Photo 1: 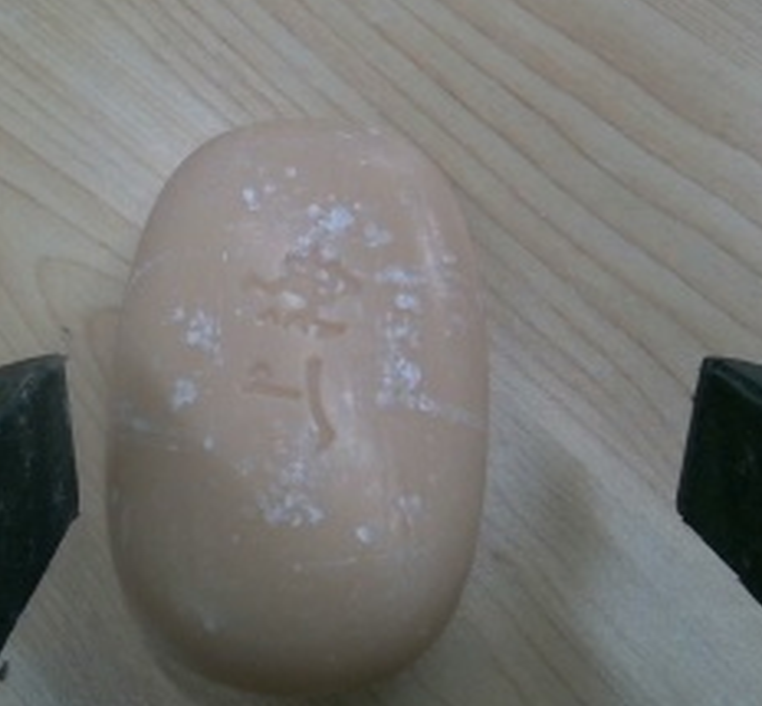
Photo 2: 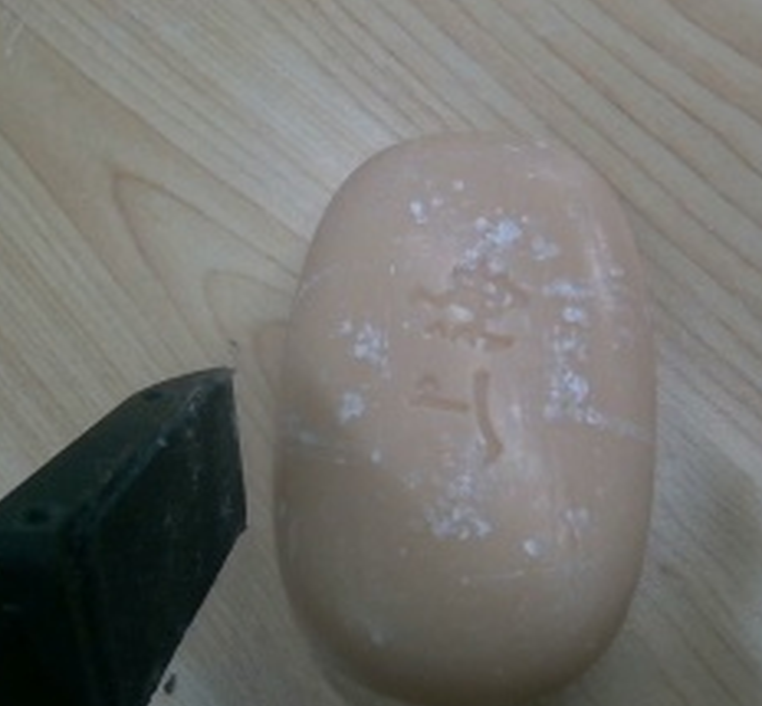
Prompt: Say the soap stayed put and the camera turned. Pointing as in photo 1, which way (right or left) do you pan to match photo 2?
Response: Left.

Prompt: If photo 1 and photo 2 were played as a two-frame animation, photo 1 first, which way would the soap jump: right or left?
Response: Right.

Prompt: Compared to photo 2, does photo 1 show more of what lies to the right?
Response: Yes.

